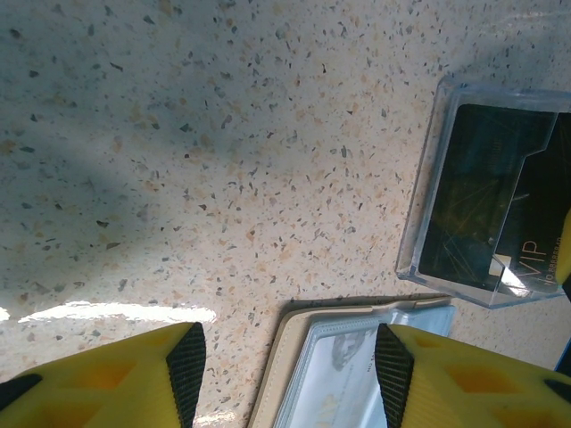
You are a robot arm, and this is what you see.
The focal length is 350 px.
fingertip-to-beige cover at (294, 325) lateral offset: 2mm right.
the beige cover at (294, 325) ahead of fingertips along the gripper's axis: 48mm.
